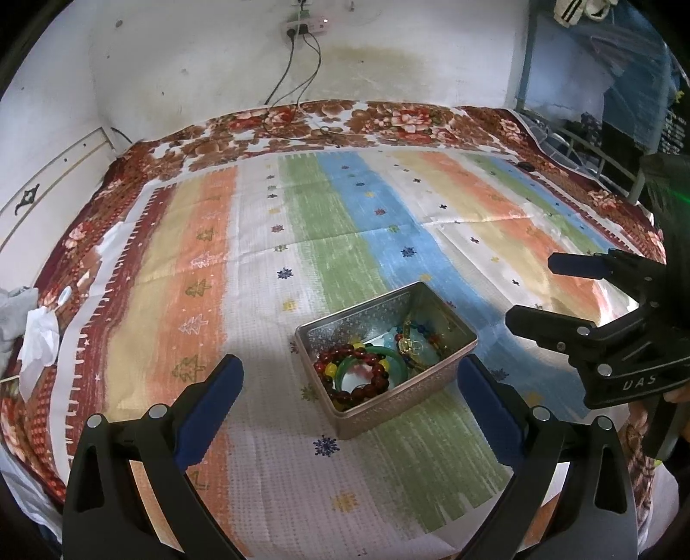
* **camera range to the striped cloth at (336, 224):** 45.8 centimetres.
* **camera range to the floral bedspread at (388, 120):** 90.1 centimetres.
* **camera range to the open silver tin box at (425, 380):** 20.1 centimetres.
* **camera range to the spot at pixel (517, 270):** 38.7 centimetres.
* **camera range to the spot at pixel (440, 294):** 34.9 centimetres.
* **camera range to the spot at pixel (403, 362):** 27.0 centimetres.
